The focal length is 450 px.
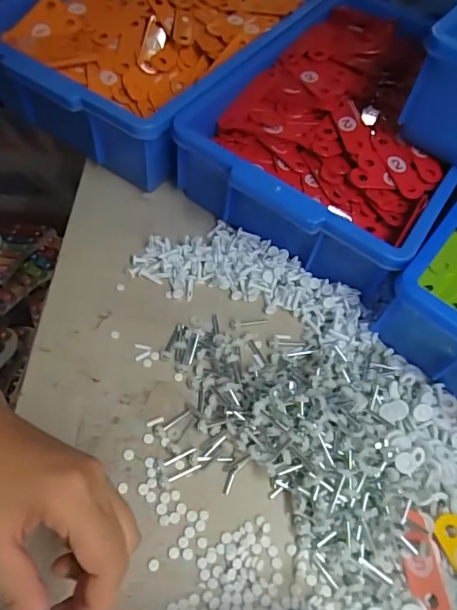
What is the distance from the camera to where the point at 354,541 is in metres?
0.328

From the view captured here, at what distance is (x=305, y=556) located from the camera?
0.331 meters

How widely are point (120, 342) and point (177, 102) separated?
0.741ft

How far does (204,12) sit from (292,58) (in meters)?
0.119

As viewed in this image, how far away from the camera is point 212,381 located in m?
0.385

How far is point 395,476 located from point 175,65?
0.447 m

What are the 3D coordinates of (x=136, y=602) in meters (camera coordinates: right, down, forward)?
(-0.062, 0.199, 0.309)

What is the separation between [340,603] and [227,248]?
307 millimetres

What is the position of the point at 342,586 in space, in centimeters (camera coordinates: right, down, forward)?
(8.0, 19.8, 32.2)

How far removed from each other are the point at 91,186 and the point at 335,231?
0.267 m

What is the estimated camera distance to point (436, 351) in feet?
1.285

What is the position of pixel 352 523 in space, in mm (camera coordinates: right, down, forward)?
(90, 159, 333)

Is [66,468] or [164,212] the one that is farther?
[164,212]

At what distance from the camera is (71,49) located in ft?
1.532

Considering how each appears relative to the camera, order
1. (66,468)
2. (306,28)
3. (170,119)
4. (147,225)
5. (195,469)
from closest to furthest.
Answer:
(66,468), (195,469), (170,119), (147,225), (306,28)

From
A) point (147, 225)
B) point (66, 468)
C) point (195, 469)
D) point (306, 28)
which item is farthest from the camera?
point (306, 28)

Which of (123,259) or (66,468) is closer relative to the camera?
(66,468)

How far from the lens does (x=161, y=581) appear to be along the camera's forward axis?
317 millimetres

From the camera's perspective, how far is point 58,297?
0.412m

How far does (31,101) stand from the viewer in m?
0.447

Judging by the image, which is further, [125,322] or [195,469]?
[125,322]

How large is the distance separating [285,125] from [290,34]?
0.133 metres

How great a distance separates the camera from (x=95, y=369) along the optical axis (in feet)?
1.259
